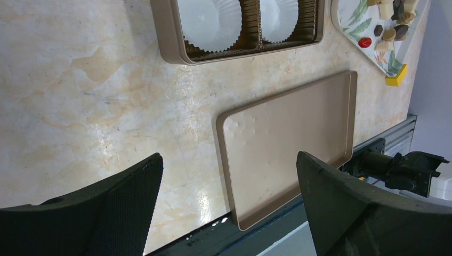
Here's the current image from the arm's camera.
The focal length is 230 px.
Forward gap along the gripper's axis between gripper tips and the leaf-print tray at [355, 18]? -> ~339 millimetres
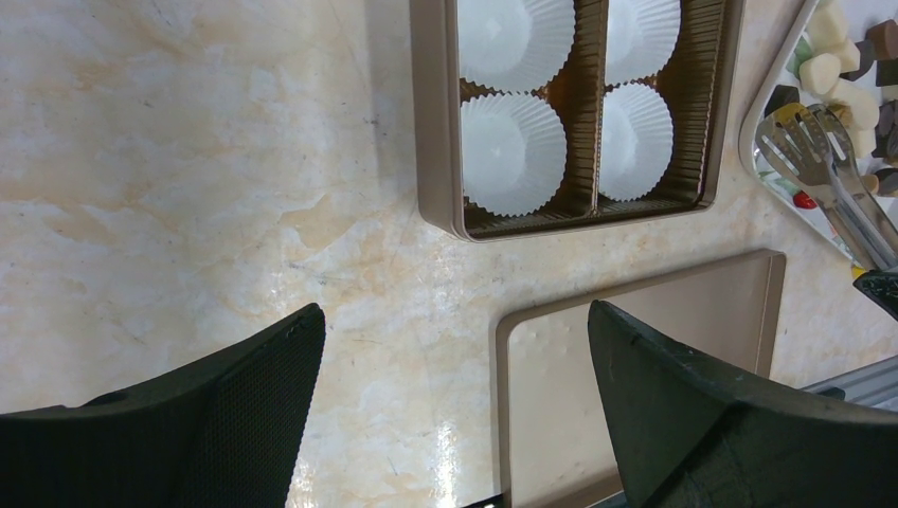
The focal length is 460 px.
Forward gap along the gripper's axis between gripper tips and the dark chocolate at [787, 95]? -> ~275 millimetres
